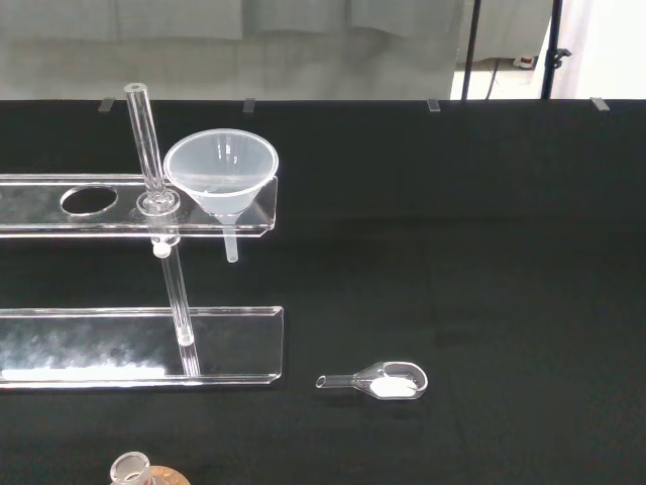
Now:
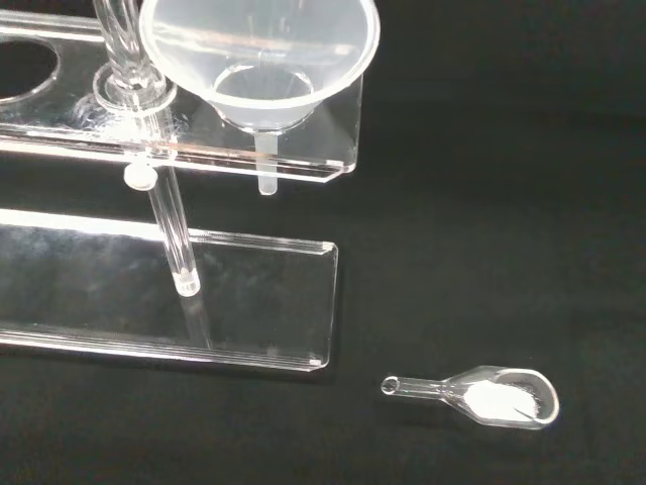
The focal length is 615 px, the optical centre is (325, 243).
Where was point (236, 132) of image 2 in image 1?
[213, 218]
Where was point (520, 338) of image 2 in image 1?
[405, 351]
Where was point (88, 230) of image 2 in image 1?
[120, 314]
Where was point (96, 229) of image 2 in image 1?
[126, 313]
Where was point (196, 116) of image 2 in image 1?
[192, 212]
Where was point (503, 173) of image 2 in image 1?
[391, 257]
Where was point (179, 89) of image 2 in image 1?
[181, 199]
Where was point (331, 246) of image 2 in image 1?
[279, 308]
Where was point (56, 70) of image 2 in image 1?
[116, 199]
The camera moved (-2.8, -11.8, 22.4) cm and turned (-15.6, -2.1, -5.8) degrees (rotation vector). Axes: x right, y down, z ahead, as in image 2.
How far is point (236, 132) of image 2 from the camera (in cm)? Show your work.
Match in image 1: (213, 218)
Lens distortion: small
With the camera's turn undone = (213, 218) rotated by (15.6, 2.1, 5.8) degrees = (243, 34)
Shift in y = 34 - 132 = -98 px
Pixels from centre = 34 - 243 = -209 px
Depth = (focal length * move down - pixels from centre * move ahead) / shift = (615 * (-11.8) - (-209) * 22.4) / (-98) = (-7257 - (-4681.6)) / (-98) = -2575.4 / (-98) = 26.3 cm
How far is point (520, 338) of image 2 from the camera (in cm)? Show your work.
Match in image 1: (405, 351)
Lens distortion: small
With the camera's turn undone = (405, 351) rotated by (15.6, 2.1, 5.8) degrees = (424, 191)
Shift in y = 191 - 338 = -147 px
Pixels from centre = 191 - 243 = -52 px
Depth = (focal length * move down - pixels from centre * move ahead) / shift = (615 * (-11.8) - (-52) * 22.4) / (-147) = (-7257 - (-1164.8)) / (-147) = -6092.2 / (-147) = 41.4 cm
